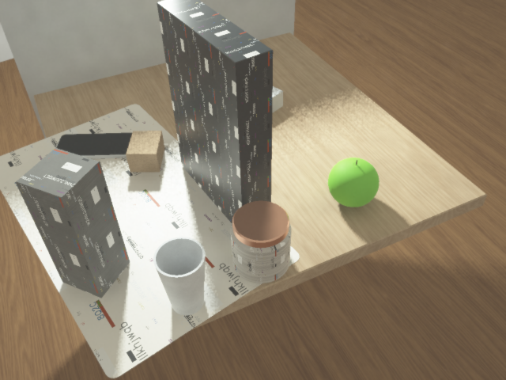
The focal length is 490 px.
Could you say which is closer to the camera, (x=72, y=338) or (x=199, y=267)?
(x=199, y=267)

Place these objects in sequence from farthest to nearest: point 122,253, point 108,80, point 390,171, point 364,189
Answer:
point 108,80, point 390,171, point 364,189, point 122,253

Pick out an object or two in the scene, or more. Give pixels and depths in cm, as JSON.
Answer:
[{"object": "cup", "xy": [179, 263], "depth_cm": 68.4}]

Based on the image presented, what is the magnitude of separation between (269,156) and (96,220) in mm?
255

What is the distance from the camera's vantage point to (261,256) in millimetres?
676

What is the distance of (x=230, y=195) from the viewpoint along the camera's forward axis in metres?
0.766

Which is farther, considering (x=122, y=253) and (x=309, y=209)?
(x=309, y=209)

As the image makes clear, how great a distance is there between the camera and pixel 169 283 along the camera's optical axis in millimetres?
627

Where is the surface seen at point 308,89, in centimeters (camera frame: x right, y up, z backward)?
(12.5, 22.7, -110.8)

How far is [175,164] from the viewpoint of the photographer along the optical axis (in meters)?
0.925

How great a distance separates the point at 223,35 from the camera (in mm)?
629

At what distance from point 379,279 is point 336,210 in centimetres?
108.8

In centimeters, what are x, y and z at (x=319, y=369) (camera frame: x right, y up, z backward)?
(21.1, -57.3, -157.7)

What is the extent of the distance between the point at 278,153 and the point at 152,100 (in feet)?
1.086

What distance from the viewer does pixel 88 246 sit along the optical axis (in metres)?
0.647

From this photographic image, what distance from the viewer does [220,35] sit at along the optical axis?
630mm

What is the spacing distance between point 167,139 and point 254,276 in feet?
1.291

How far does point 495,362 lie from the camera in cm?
158.4
